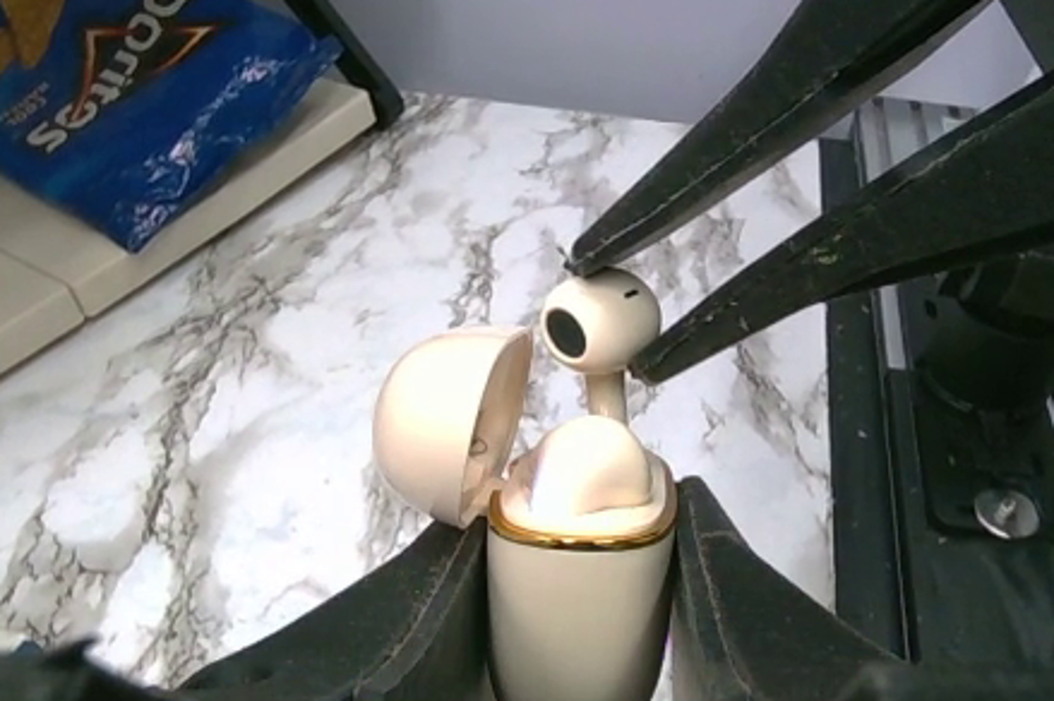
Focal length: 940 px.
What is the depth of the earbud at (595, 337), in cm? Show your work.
Physical span ≈ 1.4 cm
Opposite edges: (542, 317), (636, 352)
Span in the image = √((636 − 542)² + (352 − 317)²) = 100 px
Distance = focal length × physical span ÷ span in the image = 940 × 1.4 ÷ 100 = 13.2 cm
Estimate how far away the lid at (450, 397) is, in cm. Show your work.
Physical span ≈ 2.2 cm
Opposite edges: (423, 510), (468, 328)
Span in the image = √((468 − 423)² + (510 − 328)²) = 187 px
Distance = focal length × physical span ÷ span in the image = 940 × 2.2 ÷ 187 = 11.1 cm
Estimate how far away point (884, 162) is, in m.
0.665
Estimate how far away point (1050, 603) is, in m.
0.414
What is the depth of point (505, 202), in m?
0.604
